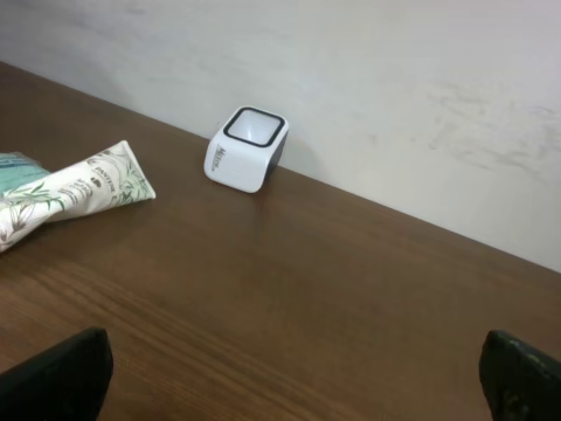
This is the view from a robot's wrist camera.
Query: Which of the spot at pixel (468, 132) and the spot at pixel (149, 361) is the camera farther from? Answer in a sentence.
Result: The spot at pixel (468, 132) sits farther back.
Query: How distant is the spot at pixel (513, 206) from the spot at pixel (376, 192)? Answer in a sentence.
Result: I'd say 21cm.
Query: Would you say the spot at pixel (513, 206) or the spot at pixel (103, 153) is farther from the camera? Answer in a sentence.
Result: That's the spot at pixel (513, 206).
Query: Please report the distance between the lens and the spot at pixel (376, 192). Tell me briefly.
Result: 63cm, roughly.
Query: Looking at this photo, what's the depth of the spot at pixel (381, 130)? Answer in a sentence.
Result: It's roughly 58cm from the lens.
